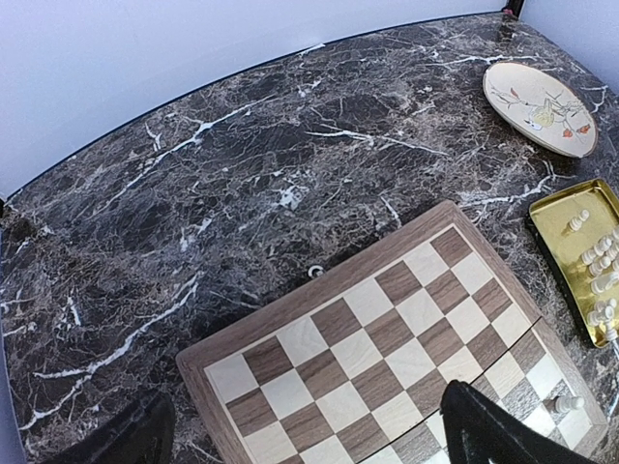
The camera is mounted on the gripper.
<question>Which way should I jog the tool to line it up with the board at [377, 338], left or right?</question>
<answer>Right.</answer>
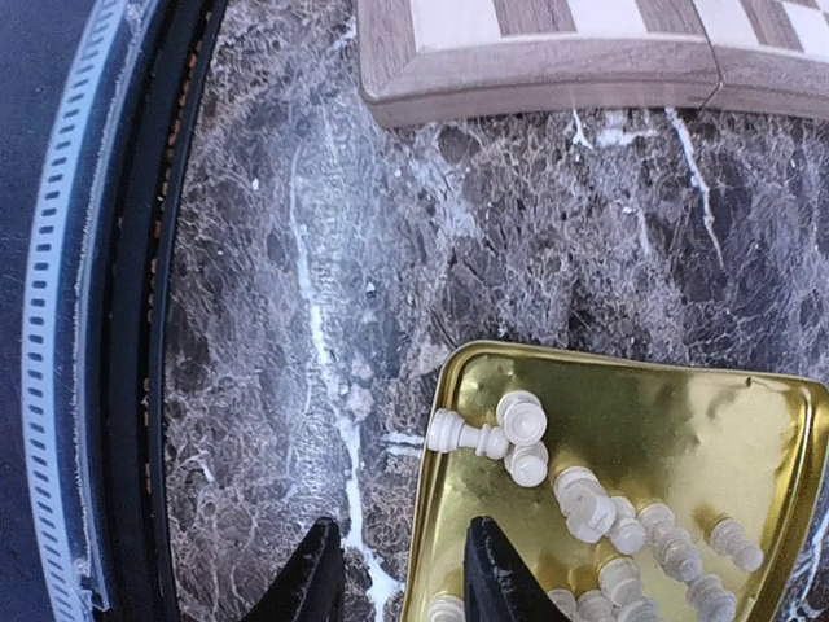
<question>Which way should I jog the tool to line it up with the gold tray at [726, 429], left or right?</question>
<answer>Right.</answer>
